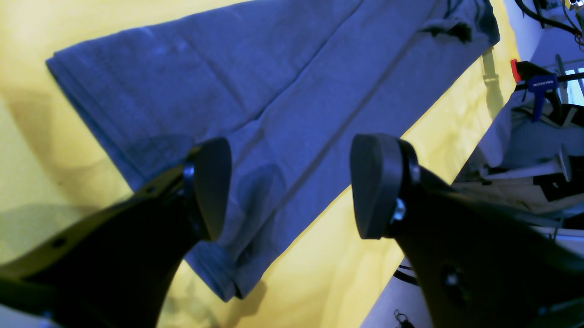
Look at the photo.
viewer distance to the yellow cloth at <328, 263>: 0.21 metres
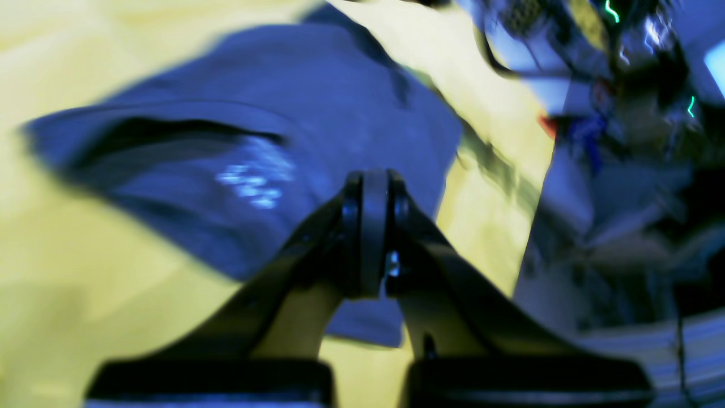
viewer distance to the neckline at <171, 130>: 0.18 metres
